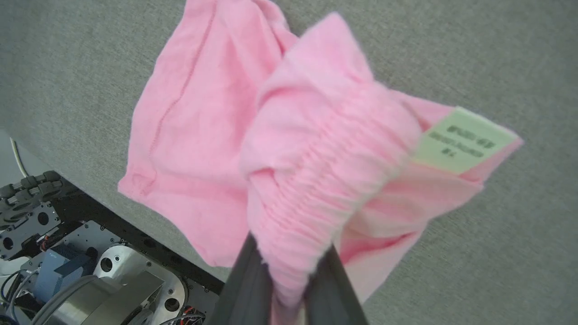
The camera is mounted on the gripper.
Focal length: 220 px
Input: Is point (100, 58) less than 31 cm from the camera? True or false?
Output: true
Input: Where along the depth axis is point (406, 276), counting from the camera? Use a full sentence.
Output: The camera is separated from point (406, 276) by 16.6 cm.
Input: Taking point (238, 59) as the reference, how far behind it is point (473, 273) in depth? Use a full sentence.
Output: The difference in camera distance, point (473, 273) minus point (238, 59), is 2.1 cm.
Input: Tell me the distance from the viewpoint to point (449, 222). Use a full sentence.
Output: The photo places point (449, 222) at a depth of 15.6 cm.
